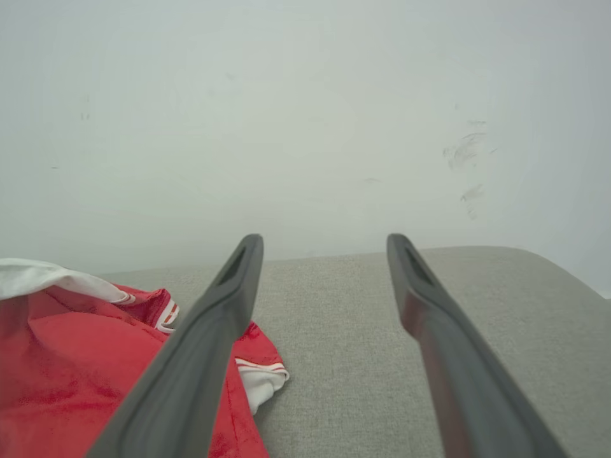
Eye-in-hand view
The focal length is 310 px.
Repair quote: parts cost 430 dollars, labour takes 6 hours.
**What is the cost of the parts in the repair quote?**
430 dollars

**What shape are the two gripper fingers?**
They are long and narrow, tapering to rounded tips.

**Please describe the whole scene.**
Two grey gripper fingers reach in from the bottom of the view over a grey surface. A crumpled piece of red and white fabric lies on the left. Behind it all is a plain, pale wall.

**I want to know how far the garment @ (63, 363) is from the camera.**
Approx. 248 mm.

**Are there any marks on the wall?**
Yes, there are faint dark smudges and scuffs, most noticeably on the right side.

